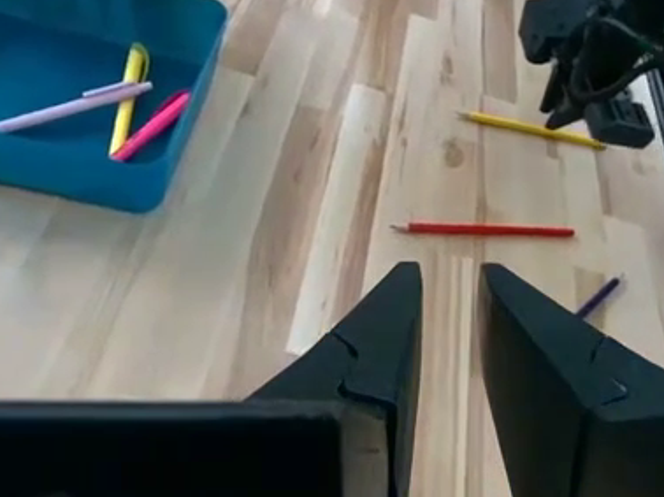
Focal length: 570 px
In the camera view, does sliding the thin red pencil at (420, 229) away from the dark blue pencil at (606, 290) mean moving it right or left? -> left
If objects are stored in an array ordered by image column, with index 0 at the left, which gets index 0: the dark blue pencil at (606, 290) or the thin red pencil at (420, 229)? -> the thin red pencil
